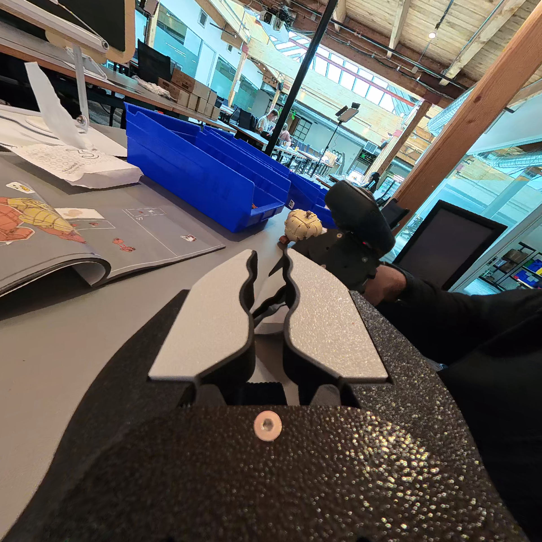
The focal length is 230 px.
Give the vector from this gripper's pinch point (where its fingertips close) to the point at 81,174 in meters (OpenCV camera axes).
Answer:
(-0.253, -0.118, 0.161)

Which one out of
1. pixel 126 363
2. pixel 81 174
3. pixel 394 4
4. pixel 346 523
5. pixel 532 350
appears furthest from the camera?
pixel 394 4

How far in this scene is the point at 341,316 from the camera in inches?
3.22

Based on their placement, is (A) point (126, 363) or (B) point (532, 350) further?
(B) point (532, 350)

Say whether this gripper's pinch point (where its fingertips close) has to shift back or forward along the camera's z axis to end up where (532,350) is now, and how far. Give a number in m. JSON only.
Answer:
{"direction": "forward", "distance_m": 0.093}

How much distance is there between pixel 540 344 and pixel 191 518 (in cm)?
35.6

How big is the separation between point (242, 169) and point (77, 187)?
0.35 m

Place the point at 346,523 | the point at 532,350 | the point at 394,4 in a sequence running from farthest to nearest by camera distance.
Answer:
the point at 394,4 > the point at 532,350 > the point at 346,523

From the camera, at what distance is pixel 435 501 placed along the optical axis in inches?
1.56

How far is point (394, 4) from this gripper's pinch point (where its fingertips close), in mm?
5727

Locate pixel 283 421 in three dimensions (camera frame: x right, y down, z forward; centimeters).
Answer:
(0.3, 3.3, 5.0)

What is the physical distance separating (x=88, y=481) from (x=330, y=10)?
1909 mm

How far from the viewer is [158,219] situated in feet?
1.12

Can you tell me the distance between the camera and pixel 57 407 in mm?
137

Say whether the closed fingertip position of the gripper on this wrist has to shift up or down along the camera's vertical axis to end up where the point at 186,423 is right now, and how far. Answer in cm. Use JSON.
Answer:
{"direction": "down", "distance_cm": 4.4}

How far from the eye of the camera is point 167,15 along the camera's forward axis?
15.961 feet

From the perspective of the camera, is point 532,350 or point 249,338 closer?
point 249,338

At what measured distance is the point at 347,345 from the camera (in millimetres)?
71

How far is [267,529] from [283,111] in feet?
5.83

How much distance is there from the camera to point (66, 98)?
1.60 meters

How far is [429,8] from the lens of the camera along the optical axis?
3.35m

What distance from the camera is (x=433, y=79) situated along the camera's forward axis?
4354 millimetres

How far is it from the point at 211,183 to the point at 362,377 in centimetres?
40.1

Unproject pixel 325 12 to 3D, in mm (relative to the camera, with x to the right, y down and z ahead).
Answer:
(297, -1409, 1241)

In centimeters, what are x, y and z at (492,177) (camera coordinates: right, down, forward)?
(417.6, -177.2, 429.3)

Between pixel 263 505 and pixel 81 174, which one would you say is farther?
pixel 81 174

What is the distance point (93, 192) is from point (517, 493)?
52.4 centimetres
